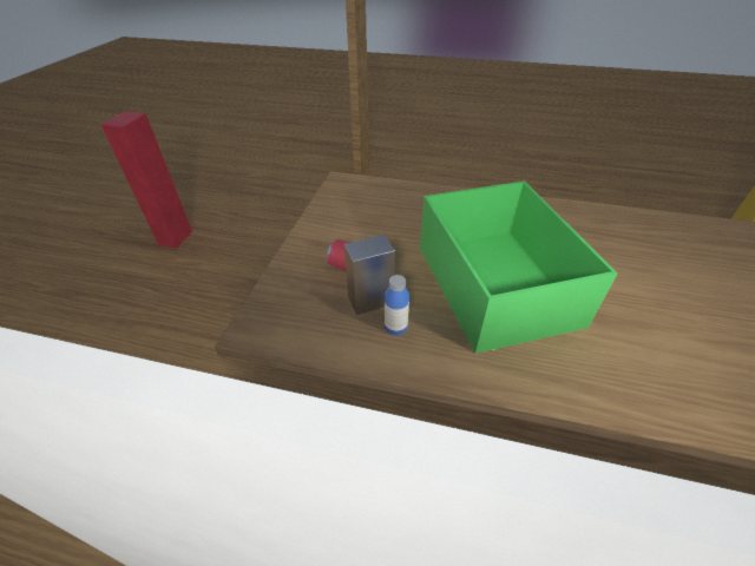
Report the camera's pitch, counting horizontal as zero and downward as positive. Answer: 44°
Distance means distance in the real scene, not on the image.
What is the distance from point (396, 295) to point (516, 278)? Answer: 0.328 m
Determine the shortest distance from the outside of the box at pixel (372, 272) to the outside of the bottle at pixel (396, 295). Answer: 0.034 m
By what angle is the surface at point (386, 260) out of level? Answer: 89°
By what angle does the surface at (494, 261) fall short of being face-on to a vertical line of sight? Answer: 0°
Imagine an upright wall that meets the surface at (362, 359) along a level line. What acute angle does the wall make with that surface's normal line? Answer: 0°
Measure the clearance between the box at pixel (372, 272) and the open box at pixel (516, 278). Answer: 0.115 m
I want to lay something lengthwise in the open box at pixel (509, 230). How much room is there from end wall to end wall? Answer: 0.315 m
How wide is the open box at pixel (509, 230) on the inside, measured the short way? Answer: 0.233 m
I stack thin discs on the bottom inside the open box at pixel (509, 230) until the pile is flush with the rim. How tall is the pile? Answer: 0.143 m
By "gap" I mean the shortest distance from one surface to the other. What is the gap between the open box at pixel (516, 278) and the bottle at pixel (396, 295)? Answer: 0.104 m
